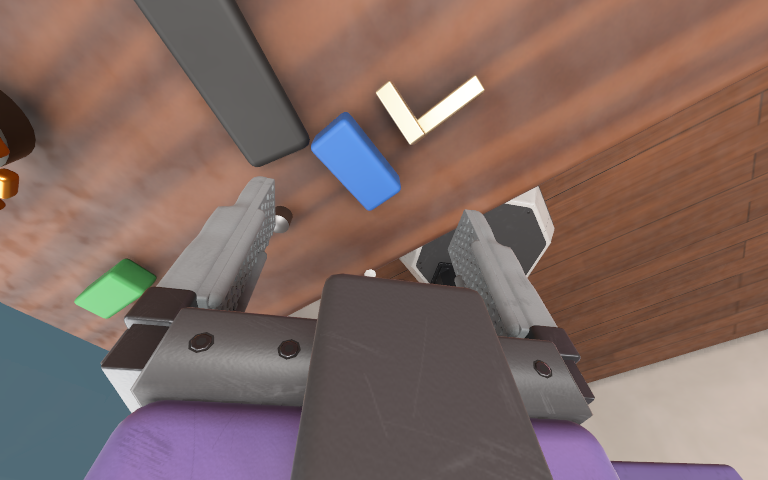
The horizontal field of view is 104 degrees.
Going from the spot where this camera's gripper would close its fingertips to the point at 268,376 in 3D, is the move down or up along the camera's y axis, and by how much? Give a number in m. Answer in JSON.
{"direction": "down", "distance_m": 0.039}

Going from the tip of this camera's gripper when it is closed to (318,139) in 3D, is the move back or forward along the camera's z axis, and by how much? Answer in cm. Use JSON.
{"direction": "forward", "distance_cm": 8.5}

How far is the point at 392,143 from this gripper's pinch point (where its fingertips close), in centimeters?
14.0

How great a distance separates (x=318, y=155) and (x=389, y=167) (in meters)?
0.064

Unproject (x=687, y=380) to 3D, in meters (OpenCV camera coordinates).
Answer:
(1.803, 0.835, 1.786)

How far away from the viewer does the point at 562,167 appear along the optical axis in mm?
295

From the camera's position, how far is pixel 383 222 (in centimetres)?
32.6

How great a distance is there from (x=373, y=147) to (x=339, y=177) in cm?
3.9

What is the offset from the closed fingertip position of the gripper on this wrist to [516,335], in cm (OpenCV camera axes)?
(5.1, 4.4, -5.8)

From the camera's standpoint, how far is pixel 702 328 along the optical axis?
1.712 meters

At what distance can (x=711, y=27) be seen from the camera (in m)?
0.230

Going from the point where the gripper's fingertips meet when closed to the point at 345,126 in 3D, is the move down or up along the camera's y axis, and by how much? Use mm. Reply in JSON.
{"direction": "up", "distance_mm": 77}

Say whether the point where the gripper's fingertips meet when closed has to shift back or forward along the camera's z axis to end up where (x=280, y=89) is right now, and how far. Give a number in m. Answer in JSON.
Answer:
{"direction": "forward", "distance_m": 0.075}

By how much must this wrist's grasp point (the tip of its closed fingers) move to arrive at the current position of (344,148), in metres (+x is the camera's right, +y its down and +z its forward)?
(-0.025, -0.063, 0.087)

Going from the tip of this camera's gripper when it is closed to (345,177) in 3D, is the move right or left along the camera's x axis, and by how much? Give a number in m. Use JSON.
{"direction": "left", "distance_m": 0.026}

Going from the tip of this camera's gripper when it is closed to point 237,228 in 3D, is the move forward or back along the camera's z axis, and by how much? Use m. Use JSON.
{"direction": "back", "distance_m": 0.049}

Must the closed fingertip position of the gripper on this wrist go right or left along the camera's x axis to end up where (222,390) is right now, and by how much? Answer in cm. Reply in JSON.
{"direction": "left", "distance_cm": 2.3}

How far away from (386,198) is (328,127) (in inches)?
3.06

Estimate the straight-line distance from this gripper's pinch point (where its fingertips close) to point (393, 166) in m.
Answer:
0.144

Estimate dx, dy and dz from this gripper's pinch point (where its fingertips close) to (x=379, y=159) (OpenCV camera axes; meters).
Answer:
(0.004, -0.057, 0.099)
